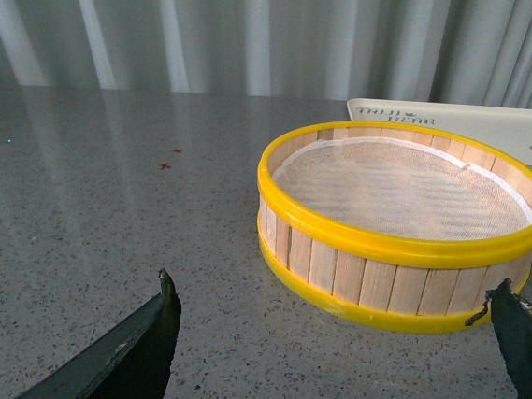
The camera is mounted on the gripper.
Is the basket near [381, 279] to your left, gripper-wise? No
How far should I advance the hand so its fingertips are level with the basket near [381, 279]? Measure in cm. Around 9.4 centimetres to go.
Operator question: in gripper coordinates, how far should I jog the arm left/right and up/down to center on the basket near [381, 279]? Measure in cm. The gripper should go 3.9 centimetres right and 6.8 centimetres down.
